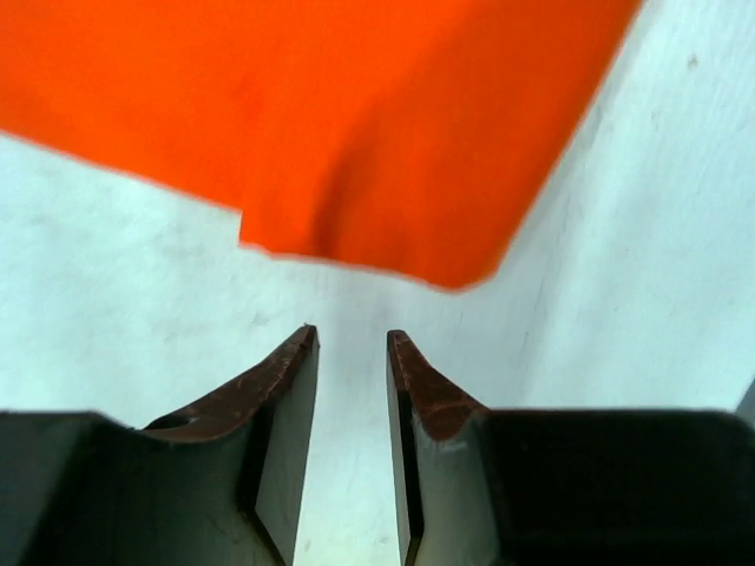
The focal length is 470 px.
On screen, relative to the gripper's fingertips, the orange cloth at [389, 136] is higher.
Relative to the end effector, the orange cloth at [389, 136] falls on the right.
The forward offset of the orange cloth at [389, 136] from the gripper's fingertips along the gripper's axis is 4.5 cm.
